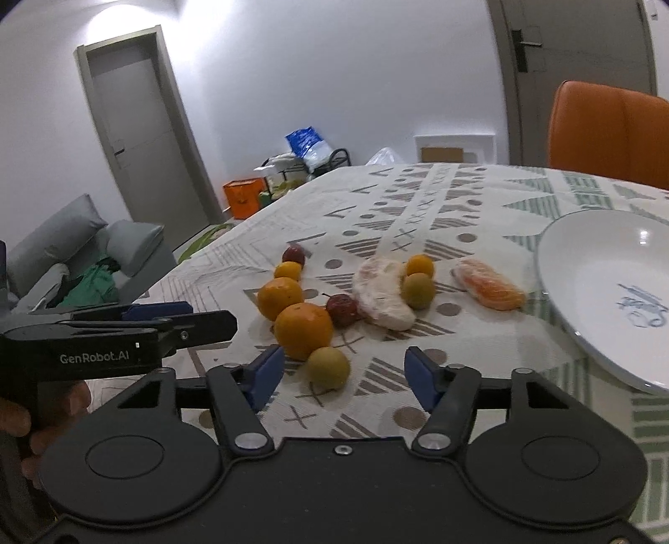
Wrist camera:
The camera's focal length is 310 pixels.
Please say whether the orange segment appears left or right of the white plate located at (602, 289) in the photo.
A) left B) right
A)

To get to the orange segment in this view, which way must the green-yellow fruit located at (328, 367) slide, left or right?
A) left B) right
B)

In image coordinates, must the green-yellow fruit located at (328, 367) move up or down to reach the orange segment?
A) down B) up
B)

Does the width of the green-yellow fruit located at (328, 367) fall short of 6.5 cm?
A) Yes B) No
A)

